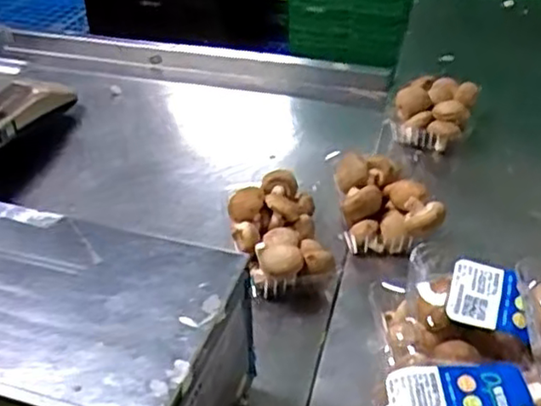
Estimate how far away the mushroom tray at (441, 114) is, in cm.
100.7
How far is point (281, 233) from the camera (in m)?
0.739
